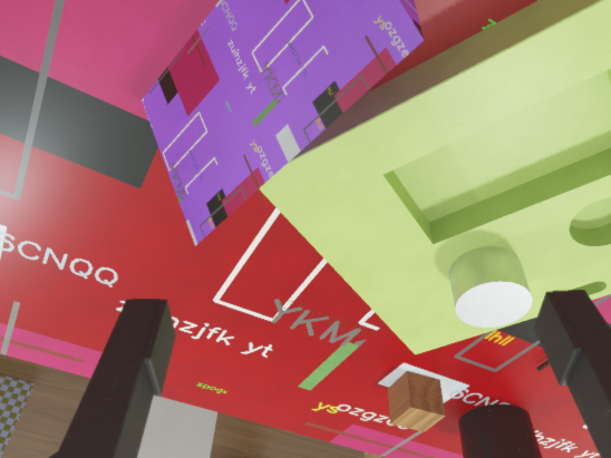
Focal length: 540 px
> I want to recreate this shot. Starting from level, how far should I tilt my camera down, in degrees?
45 deg.
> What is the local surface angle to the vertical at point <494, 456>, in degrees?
1 deg.
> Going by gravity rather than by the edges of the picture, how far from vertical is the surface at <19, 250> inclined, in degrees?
90 deg.
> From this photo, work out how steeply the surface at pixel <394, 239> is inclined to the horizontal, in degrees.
0 deg.
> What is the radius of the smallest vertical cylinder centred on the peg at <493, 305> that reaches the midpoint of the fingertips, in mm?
131 mm.
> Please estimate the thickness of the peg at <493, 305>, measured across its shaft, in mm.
36 mm.
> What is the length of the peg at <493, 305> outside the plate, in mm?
22 mm.
